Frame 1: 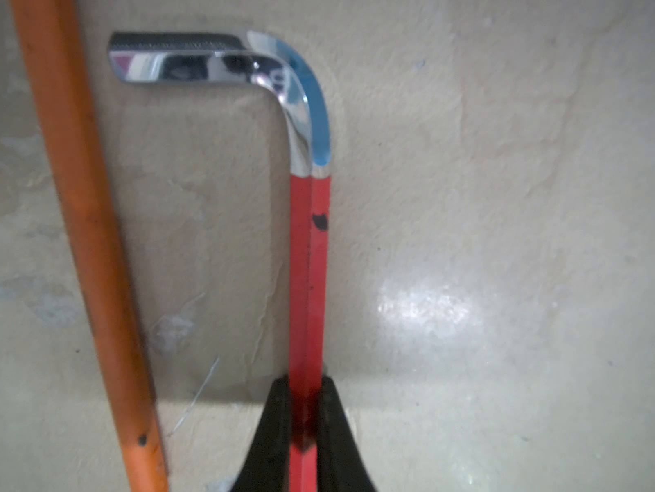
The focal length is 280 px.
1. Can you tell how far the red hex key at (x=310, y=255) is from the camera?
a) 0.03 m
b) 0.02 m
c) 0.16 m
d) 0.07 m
d) 0.07 m
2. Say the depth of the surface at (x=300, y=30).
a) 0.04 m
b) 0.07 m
b) 0.07 m
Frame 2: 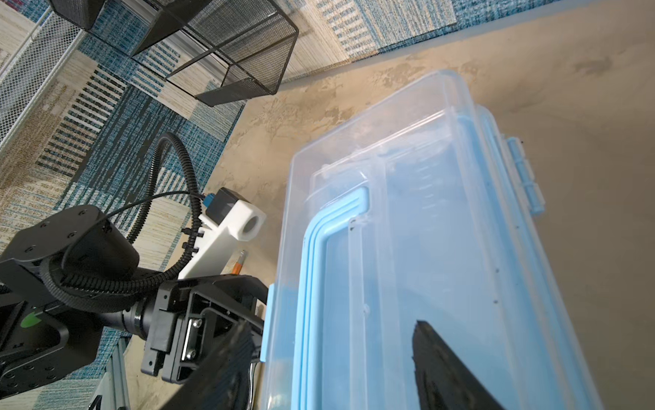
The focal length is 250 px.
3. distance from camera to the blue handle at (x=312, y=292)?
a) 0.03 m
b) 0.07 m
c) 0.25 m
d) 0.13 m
d) 0.13 m
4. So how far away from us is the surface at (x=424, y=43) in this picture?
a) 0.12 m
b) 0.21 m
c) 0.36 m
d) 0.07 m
c) 0.36 m
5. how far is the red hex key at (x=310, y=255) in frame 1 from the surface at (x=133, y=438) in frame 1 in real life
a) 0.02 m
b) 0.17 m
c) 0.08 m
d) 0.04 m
c) 0.08 m
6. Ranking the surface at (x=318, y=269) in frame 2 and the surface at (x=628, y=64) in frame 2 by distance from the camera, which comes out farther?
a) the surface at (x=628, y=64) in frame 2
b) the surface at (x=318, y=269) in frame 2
a) the surface at (x=628, y=64) in frame 2
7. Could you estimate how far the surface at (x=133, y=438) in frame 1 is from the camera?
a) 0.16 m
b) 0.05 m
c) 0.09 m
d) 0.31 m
c) 0.09 m
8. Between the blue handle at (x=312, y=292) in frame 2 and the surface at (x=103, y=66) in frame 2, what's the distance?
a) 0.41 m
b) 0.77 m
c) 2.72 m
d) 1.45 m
b) 0.77 m
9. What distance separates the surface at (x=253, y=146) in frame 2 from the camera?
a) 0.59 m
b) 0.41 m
a) 0.59 m
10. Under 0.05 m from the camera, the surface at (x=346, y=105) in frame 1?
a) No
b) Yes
a) No
